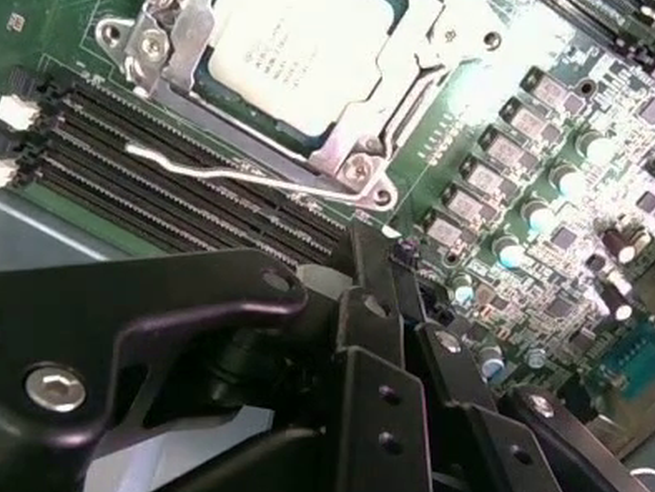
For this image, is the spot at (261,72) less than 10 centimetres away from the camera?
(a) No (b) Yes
(a) No
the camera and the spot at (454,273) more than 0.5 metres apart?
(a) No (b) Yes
(a) No
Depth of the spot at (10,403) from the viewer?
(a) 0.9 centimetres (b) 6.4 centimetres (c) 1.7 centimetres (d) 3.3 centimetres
(b) 6.4 centimetres
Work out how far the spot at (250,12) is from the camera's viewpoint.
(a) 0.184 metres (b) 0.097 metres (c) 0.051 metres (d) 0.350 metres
(a) 0.184 metres
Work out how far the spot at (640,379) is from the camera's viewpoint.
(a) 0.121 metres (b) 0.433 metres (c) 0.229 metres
(c) 0.229 metres
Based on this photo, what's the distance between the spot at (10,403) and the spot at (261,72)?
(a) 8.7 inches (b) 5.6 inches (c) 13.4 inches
(b) 5.6 inches
